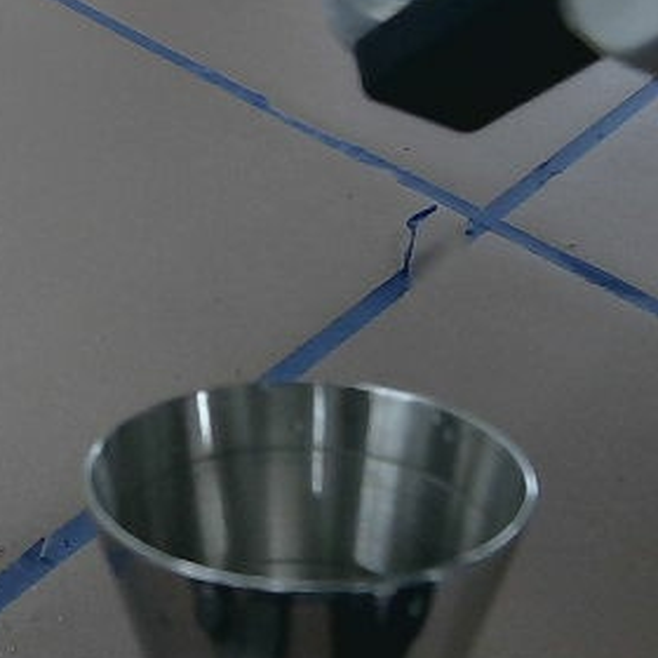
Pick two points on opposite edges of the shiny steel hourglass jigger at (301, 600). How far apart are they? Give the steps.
True span ≈ 3.8 cm
Opposite edges: (123, 600), (492, 600)
Apparent span = 492 - 123 = 369 px
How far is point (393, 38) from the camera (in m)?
0.134
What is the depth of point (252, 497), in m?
0.145
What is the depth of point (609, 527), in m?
0.360
